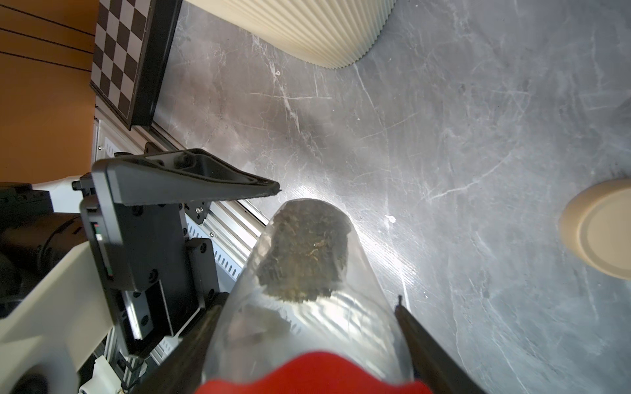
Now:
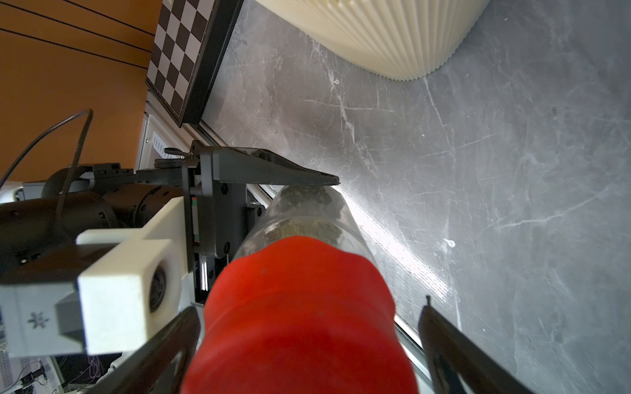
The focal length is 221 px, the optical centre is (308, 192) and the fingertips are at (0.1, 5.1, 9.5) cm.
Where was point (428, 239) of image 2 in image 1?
[372, 217]
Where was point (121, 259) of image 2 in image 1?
out of view
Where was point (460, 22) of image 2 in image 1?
[378, 10]
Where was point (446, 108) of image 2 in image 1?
[375, 91]
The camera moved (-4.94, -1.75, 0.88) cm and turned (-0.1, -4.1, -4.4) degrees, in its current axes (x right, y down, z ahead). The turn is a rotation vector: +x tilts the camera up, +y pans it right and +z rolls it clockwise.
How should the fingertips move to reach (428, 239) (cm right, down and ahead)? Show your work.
Match in image 1: (372, 217)
Lens distortion: small
Corrected for the turn = (372, 217) rotated by (0.1, 4.1, 4.4) degrees = (387, 223)
Parallax in x = 387 − 428 = -41 px
Pixels from centre = 387 − 308 = 79 px
Depth = (focal length × move right − pixels from centre × move ahead) ÷ parallax = (221 × (-4.94) − 79 × 0.88) ÷ (-41) = (-1091.74 − 69.52) ÷ (-41) = -1161.26 ÷ (-41) = 28.3 cm
Right of the camera ≈ 15.3 cm
Down from the camera ≈ 5.6 cm
From the fingertips = (right, down, depth) − fingertips = (15.3, 5.6, 28.3) − (0.1, 5.1, 9.5) = (15.2, 0.5, 18.8) cm
Between the fingers? no
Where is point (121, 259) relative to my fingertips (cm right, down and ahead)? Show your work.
Match in image 1: out of view, so can't triangulate
Depth ≈ 8.2 cm
Right of the camera ≈ -7.0 cm
Down from the camera ≈ 2.3 cm
From the fingertips = (right, down, depth) − fingertips = (-7.0, 2.3, 8.2) − (0.1, 5.1, 9.5) = (-7.1, -2.8, -1.3) cm
Between the fingers? no
